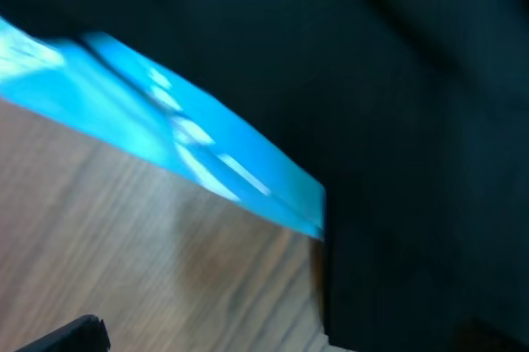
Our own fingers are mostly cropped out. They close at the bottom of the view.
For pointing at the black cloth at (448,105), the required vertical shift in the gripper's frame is up.
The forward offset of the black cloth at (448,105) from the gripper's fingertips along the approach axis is 9.3 centimeters.
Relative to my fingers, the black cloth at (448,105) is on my right.
